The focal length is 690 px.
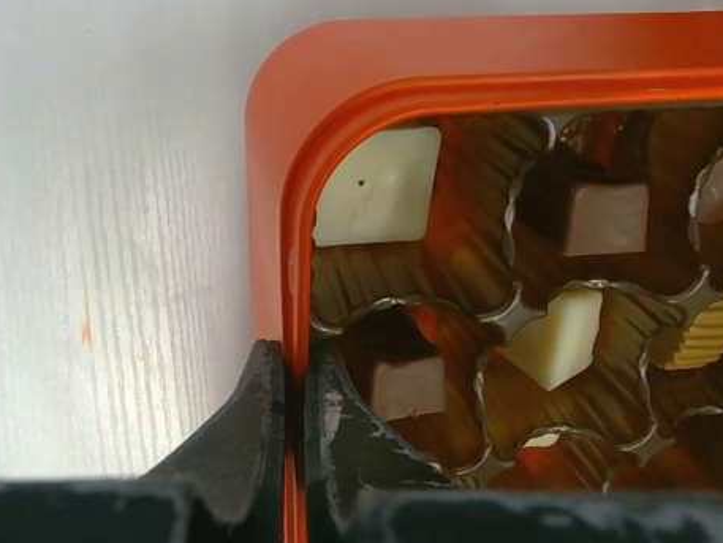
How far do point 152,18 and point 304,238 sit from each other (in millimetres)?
147

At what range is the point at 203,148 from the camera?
0.758ft

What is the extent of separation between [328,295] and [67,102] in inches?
5.05

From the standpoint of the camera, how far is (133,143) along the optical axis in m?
0.23

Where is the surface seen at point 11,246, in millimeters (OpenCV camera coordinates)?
(-120, -9, 226)

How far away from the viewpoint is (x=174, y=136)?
22.9 centimetres

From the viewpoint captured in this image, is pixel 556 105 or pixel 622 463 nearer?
pixel 556 105

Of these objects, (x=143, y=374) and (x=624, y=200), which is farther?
(x=143, y=374)

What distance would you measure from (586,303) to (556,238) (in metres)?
0.02

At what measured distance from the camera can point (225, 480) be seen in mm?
75

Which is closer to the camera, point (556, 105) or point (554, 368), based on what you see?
point (556, 105)

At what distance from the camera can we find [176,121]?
0.23 metres

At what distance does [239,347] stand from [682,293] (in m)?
0.14

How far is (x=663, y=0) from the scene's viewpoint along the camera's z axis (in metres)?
0.25

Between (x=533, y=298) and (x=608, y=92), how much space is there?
63 millimetres

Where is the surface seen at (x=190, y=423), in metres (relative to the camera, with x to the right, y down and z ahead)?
(-0.063, 0.056, 0.248)

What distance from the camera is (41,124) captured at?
8.69 inches

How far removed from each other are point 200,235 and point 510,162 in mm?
123

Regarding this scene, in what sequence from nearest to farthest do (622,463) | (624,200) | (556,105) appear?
(556,105)
(624,200)
(622,463)

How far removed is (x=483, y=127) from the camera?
0.495 feet

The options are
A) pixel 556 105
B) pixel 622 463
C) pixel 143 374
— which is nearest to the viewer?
pixel 556 105

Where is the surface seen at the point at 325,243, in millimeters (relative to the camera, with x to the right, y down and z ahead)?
(-8, -6, 153)

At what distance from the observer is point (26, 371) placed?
23.4cm
